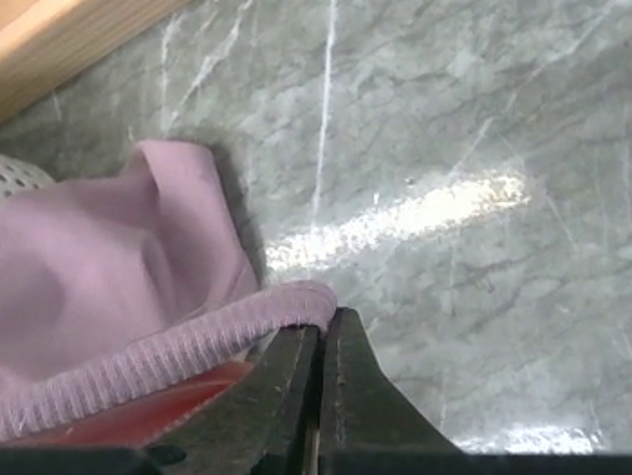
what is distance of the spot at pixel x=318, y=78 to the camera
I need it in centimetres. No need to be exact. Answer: Its depth is about 35 centimetres.
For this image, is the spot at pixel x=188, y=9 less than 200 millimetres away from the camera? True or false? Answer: False.
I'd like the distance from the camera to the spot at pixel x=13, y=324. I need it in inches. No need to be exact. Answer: The camera is 13 inches from the spot at pixel x=13, y=324.
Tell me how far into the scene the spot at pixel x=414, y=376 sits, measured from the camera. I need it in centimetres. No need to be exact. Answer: Depth: 33 centimetres.
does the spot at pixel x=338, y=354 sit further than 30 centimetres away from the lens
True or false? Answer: False.
